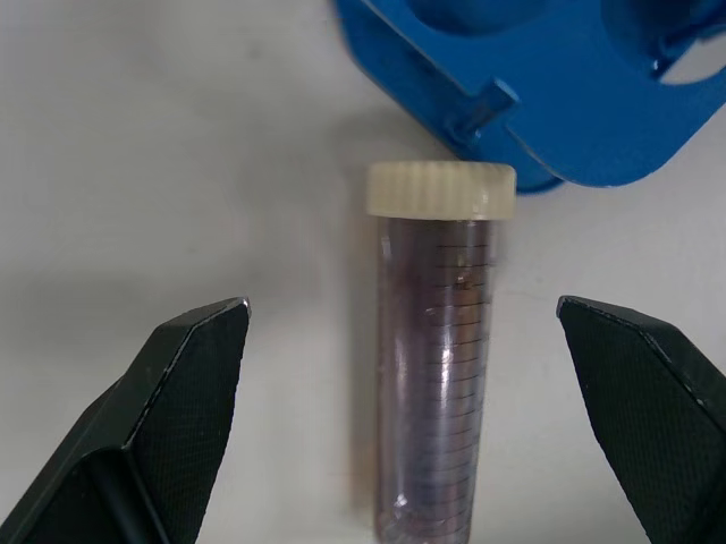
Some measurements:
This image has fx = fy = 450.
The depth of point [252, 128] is 11.7 centimeters.
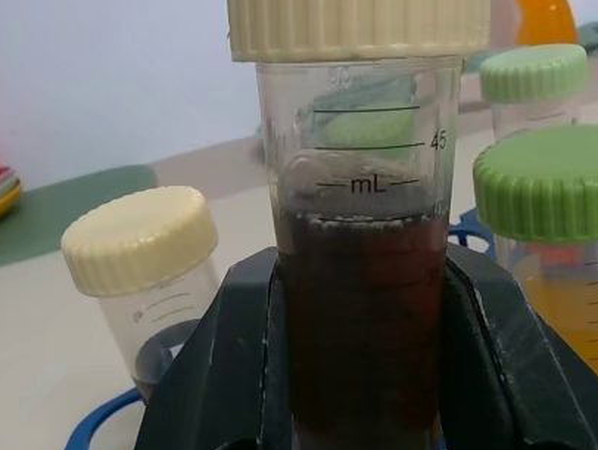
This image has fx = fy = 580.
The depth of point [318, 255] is 7.7 centimeters.
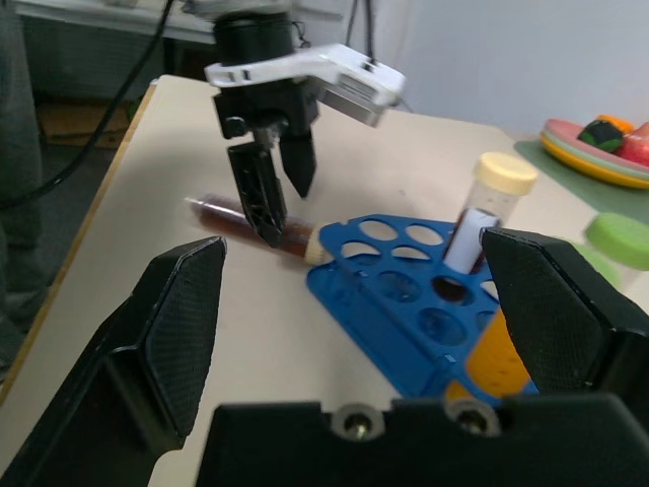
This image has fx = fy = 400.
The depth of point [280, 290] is 26.9 centimeters.
